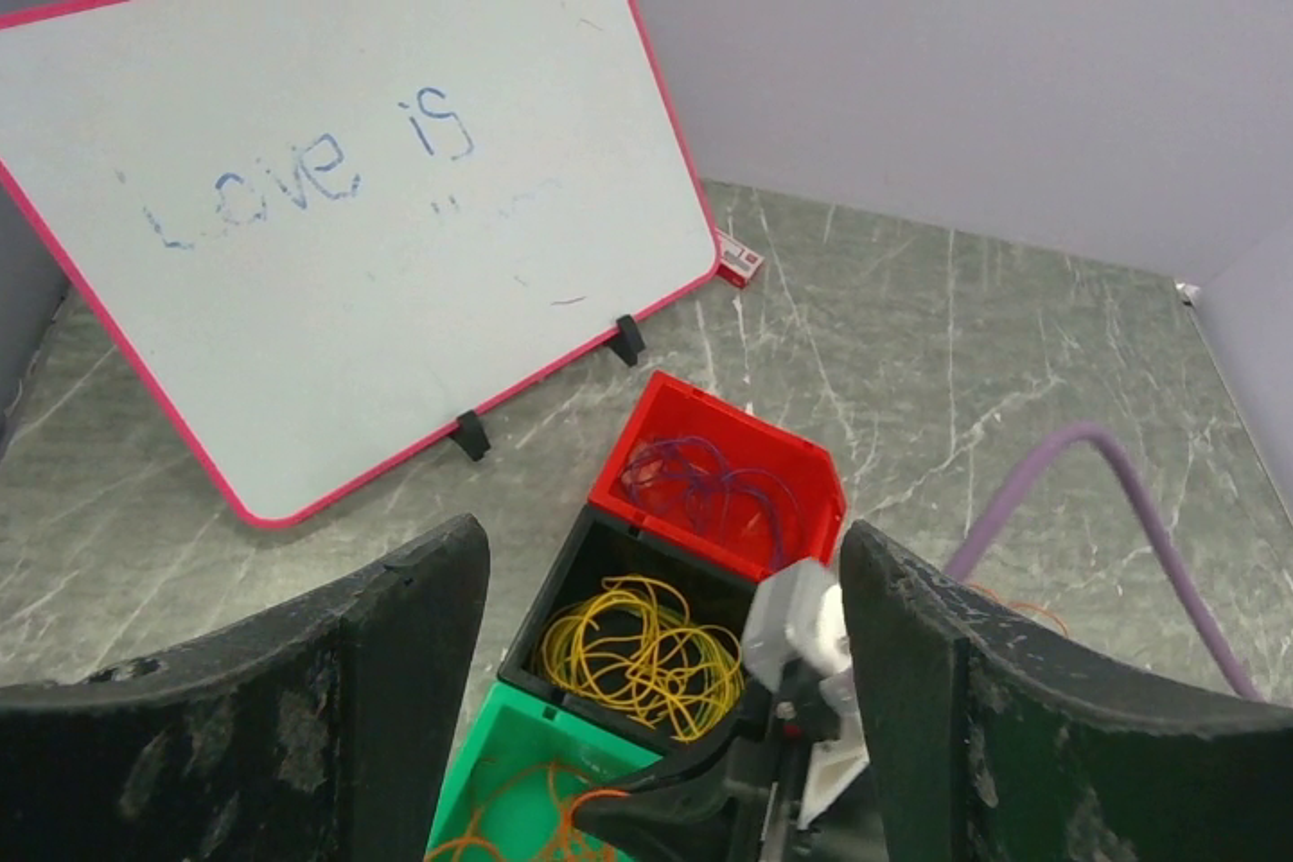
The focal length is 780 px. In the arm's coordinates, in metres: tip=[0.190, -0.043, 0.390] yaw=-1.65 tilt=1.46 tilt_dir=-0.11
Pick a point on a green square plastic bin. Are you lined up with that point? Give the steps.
Green square plastic bin: pixel (525, 735)
Spot straight below the gripper: (485, 794)
Error right in the image ≈ 0.015 m
Error up in the image ≈ 0.028 m
Image right, in the arm's axes = (cos(yaw), sin(yaw)) = (cos(-1.65), sin(-1.65)) = (-0.079, -0.997)
Image up, in the arm's axes = (-sin(yaw), cos(yaw)) = (0.997, -0.079)
Move = error right · image right + error up · image up = 0.015 · (-0.079, -0.997) + 0.028 · (0.997, -0.079) = (0.027, -0.017) m
Goal = tip + move = (0.190, -0.043) + (0.027, -0.017) = (0.217, -0.060) m
Distance to move = √(0.027² + (-0.017)²) = 0.032 m
Lined up (within 0.02 m)? 0.032 ≥ 0.02, so no
